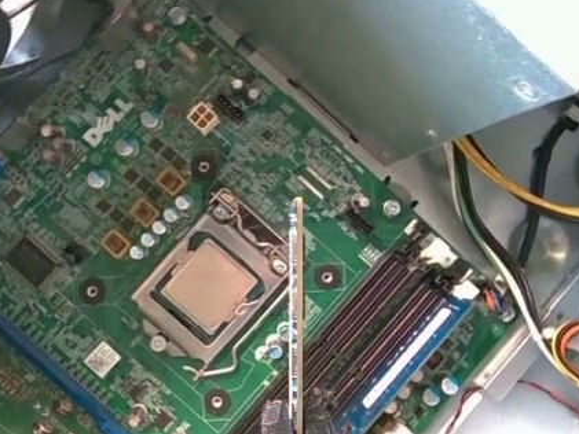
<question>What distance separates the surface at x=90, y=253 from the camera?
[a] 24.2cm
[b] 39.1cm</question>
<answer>a</answer>
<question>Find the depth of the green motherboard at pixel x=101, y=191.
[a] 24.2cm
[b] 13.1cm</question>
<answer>a</answer>
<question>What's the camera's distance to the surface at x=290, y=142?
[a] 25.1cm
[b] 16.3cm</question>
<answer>a</answer>
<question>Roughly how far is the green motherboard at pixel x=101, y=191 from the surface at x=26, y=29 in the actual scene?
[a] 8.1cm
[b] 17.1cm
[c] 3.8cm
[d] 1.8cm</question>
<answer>a</answer>
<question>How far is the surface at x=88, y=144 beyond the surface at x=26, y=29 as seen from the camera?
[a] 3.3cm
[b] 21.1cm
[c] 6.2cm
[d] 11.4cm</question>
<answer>c</answer>
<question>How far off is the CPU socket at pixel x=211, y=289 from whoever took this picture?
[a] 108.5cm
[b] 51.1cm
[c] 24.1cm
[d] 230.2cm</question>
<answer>c</answer>
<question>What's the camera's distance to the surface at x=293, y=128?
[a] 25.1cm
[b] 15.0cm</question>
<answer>a</answer>
